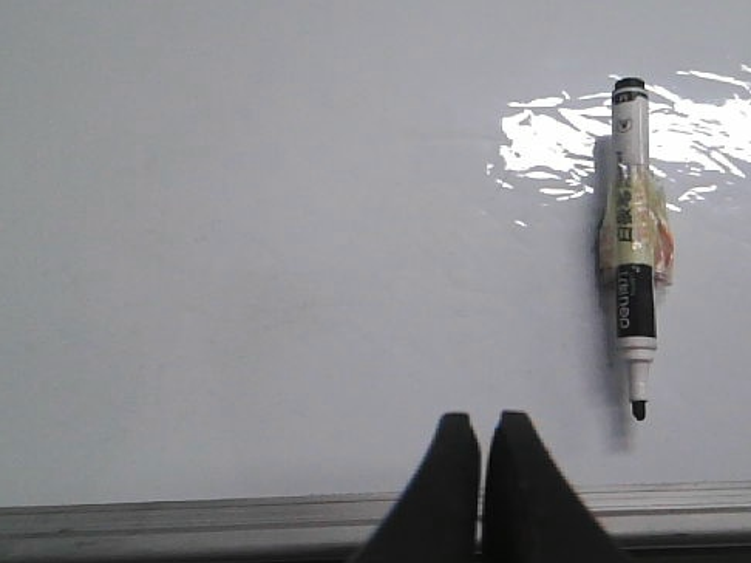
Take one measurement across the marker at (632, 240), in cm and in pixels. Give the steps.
Real size ≈ 13.6 cm
Edge pixels: (627, 78), (639, 419)
Size in the image = √((639 − 627)² + (419 − 78)²) = 341 px
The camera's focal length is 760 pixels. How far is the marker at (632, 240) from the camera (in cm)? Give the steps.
Distance from the camera = focal length × real size ÷ size in the image = 760 × 13.6 ÷ 341 = 30.3 cm
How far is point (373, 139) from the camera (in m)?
0.335
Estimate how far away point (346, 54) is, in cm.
34.9
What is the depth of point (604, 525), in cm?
27.9
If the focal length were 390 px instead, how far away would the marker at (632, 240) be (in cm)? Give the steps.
Distance from the camera = focal length × real size ÷ size in the image = 390 × 13.6 ÷ 341 = 15.6 cm
